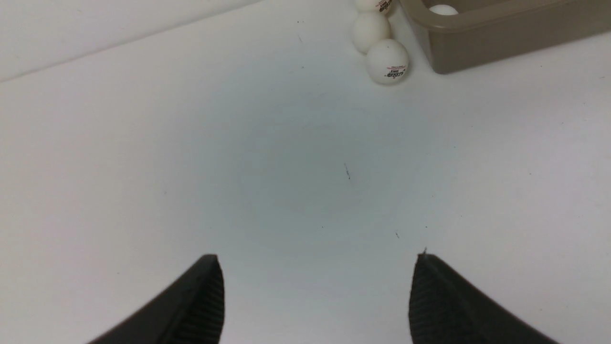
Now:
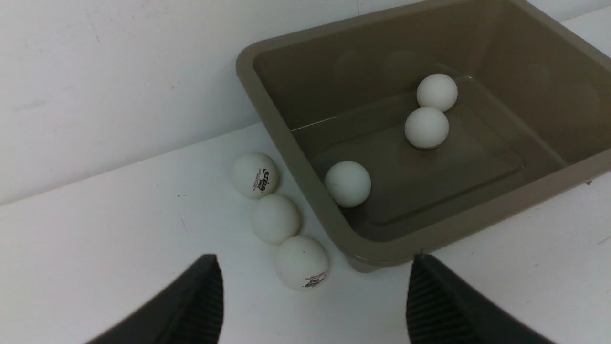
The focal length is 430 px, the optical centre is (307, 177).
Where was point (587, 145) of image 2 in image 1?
out of view
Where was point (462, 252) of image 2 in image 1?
[531, 64]
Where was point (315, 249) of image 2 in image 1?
[398, 47]
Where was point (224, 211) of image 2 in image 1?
[331, 32]
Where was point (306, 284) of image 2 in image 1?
[388, 74]
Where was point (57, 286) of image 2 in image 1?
[216, 74]
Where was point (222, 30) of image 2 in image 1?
out of view
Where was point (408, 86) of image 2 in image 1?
out of view
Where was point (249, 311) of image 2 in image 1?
[345, 95]
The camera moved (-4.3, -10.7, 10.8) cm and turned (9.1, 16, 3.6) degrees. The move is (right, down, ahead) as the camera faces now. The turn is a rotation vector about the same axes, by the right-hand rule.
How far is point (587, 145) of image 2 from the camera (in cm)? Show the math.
Match in image 1: out of view, so can't triangulate
Estimated depth ≈ 38.2 cm
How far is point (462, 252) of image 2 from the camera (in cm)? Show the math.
Match in image 1: (531, 64)
Lens distortion: small
Corrected for the turn = (531, 64) rotated by (-9.1, -16, -3.6) degrees = (386, 133)
Disparity in y = 133 - 252 = -119 px
Pixels from centre = 133 - 177 = -44 px
Depth = (focal length * move down - pixels from centre * move ahead) / disparity = (430 * (-10.7) - (-44) * 10.8) / (-119) = (-4601 - (-475.2)) / (-119) = -4125.8 / (-119) = 34.7 cm
